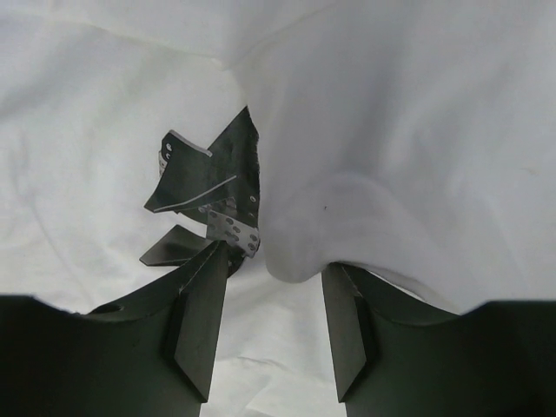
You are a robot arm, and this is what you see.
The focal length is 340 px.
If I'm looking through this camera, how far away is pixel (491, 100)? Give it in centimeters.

11.9

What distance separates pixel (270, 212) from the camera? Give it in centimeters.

15.0

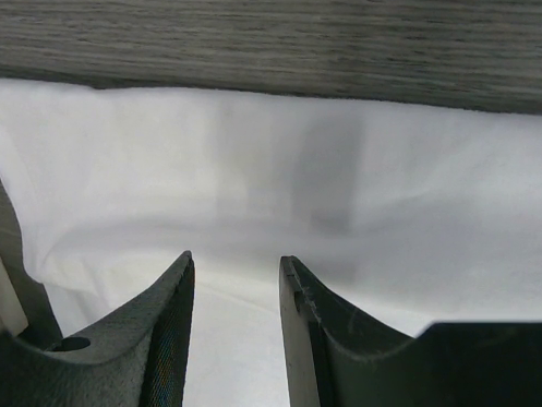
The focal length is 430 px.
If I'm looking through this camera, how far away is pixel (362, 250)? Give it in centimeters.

15.2

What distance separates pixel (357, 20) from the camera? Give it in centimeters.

12.3

